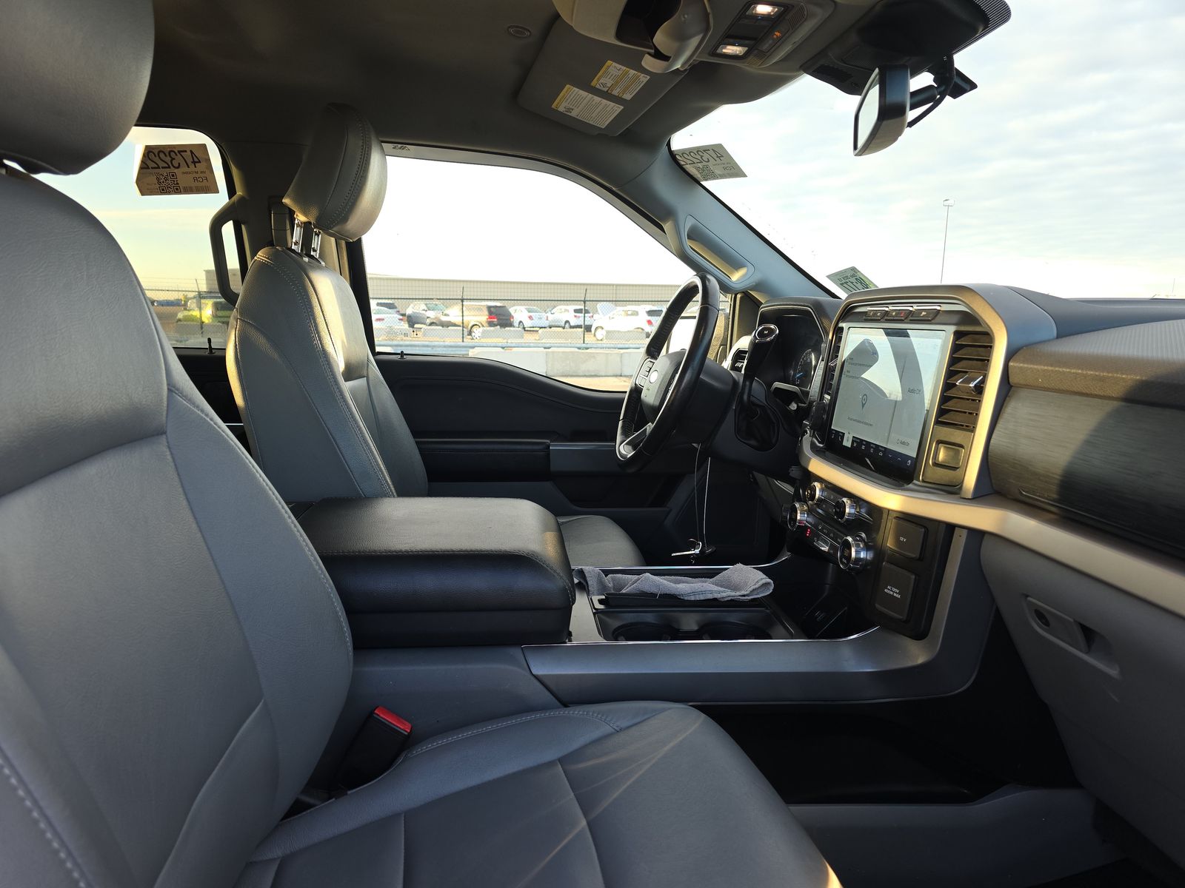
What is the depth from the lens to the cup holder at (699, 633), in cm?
101.5
